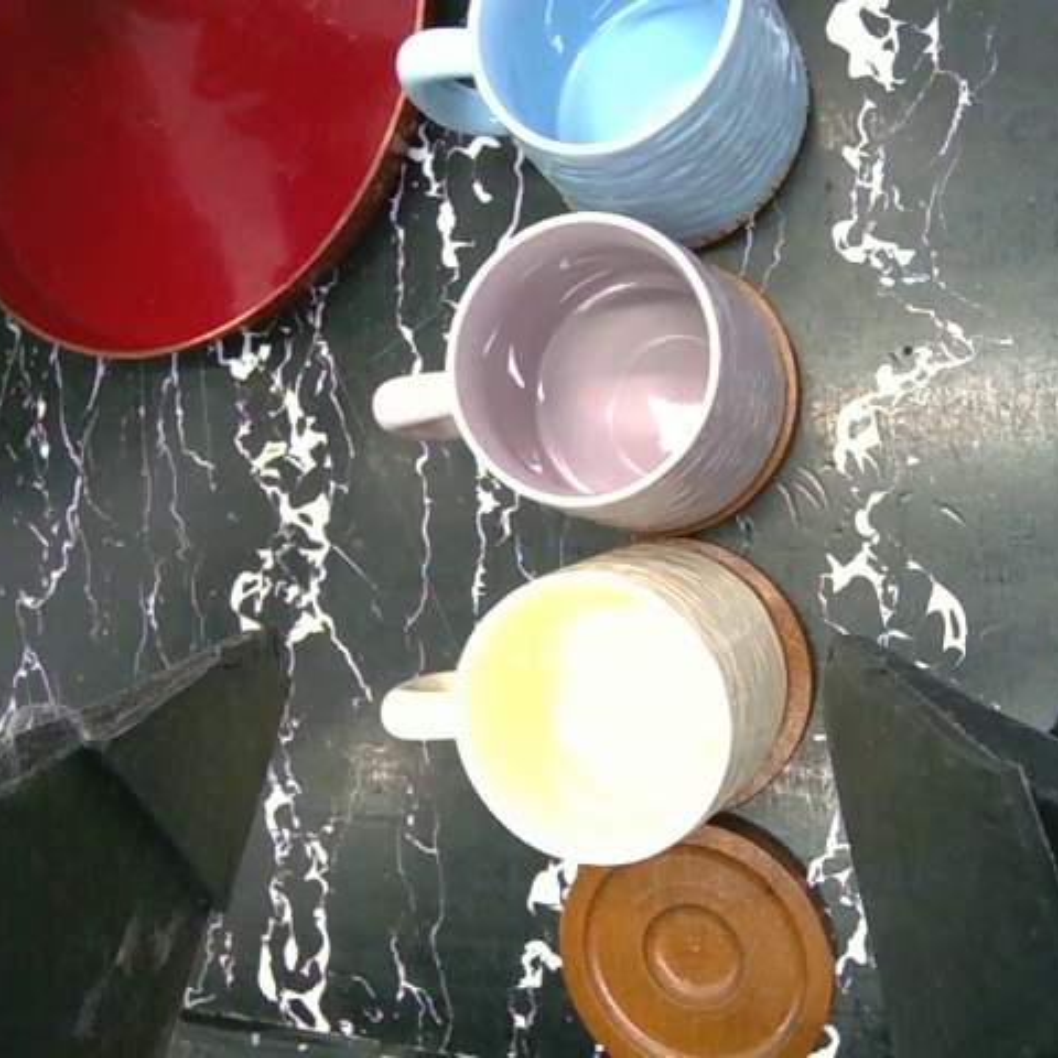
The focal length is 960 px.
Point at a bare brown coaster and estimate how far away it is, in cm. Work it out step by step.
Pixel: (693, 953)
Edge pixels: (563, 938), (827, 938)
Apparent size = 827 - 563 = 264 px
Real size ≈ 10.6 cm
Distance from the camera = focal length * real size / apparent size = 960 * 10.6 / 264 = 38.5 cm
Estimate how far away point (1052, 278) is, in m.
0.333
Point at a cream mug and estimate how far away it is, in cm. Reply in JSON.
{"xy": [609, 706], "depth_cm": 32.3}
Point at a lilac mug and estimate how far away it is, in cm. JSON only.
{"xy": [587, 364], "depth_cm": 36.5}
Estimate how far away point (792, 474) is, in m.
0.366
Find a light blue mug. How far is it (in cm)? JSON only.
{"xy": [631, 78], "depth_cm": 35.7}
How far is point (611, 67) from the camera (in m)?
0.355
